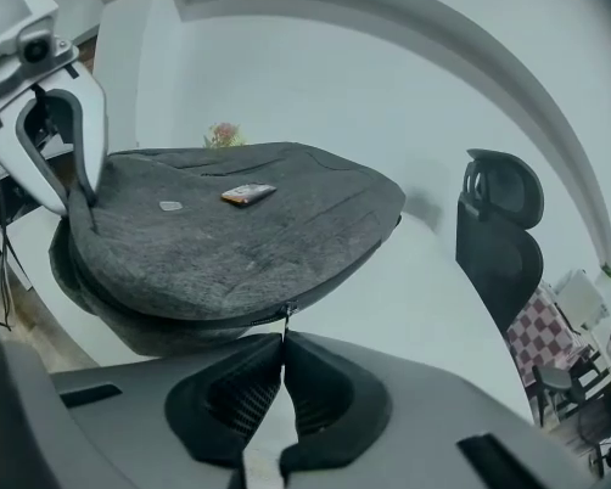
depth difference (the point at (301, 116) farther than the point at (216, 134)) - 170 mm
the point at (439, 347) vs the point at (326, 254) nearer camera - the point at (326, 254)
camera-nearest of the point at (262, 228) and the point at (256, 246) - the point at (256, 246)
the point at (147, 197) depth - 150 mm
